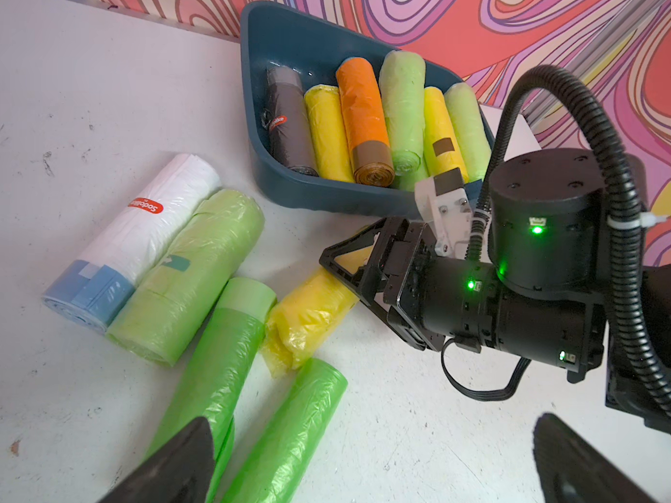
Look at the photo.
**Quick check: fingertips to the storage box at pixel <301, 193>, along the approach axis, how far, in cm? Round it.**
around 24 cm

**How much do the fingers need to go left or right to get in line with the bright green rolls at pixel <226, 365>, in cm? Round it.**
left: 10 cm

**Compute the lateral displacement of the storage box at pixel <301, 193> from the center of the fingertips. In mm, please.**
left: 66 mm

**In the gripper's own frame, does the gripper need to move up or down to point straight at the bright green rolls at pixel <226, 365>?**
down

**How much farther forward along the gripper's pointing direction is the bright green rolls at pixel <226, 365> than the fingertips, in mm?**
around 108 mm

